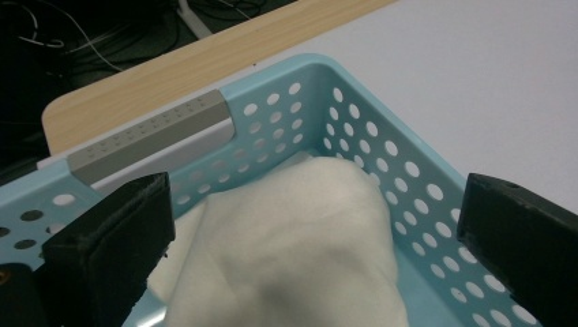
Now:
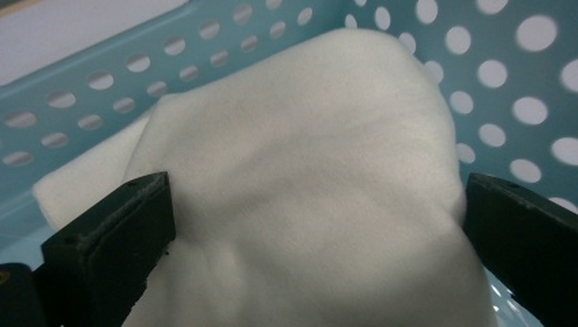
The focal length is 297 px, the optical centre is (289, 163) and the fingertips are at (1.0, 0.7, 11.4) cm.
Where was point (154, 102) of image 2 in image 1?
[203, 197]
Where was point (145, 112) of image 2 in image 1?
[195, 203]
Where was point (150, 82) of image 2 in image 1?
[201, 185]
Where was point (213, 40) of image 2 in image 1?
[240, 158]
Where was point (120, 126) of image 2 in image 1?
[180, 213]
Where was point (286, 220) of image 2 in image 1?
[287, 272]
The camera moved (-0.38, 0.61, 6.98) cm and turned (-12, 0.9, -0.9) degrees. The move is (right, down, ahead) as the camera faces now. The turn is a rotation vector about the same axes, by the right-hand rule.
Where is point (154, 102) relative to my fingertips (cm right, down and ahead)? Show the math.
Same point in image 1: (203, 197)
Lens distortion: small
With the camera's turn undone = (203, 197) rotated by (12, -0.9, 0.9) degrees = (198, 133)
Shift in x = 198 − 154 = 44 px
Pixels from centre = 198 − 289 = -91 px
Depth = (focal length × move right − pixels from centre × move ahead) / shift = (297 × (-0.38) − (-91) × 6.98) / 44 = (-112.86 − (-635.18)) / 44 = 522.32 / 44 = 11.9 cm
Right of the camera = (x − centre x) × depth / focal length = (154 − 289) × 11.9 / 297 = -5.4 cm
Down from the camera = (y − centre y) × depth / focal length = (102 − 163) × 11.9 / 297 = -2.4 cm
Offset = (right, down, depth) − fingertips = (-5.4, -2.4, 11.9) − (1.0, 0.7, 11.4) = (-6.4, -3.1, 0.5) cm
If I closed now, would that point be between the fingertips? no
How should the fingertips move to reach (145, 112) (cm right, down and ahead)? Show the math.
Same point in image 1: (195, 203)
Lens distortion: small
With the camera's turn undone = (195, 203) rotated by (12, -0.9, 0.9) degrees = (190, 139)
Shift in x = 190 − 145 = 45 px
Pixels from centre = 190 − 289 = -99 px
Depth = (focal length × move right − pixels from centre × move ahead) / shift = (297 × (-0.38) − (-99) × 6.98) / 45 = (-112.86 − (-691.02)) / 45 = 578.16 / 45 = 12.8 cm
Right of the camera = (x − centre x) × depth / focal length = (145 − 289) × 12.8 / 297 = -6.2 cm
Down from the camera = (y − centre y) × depth / focal length = (112 − 163) × 12.8 / 297 = -2.2 cm
Offset = (right, down, depth) − fingertips = (-6.2, -2.2, 12.8) − (1.0, 0.7, 11.4) = (-7.2, -2.9, 1.4) cm
If I closed now, would that point be between the fingertips? no
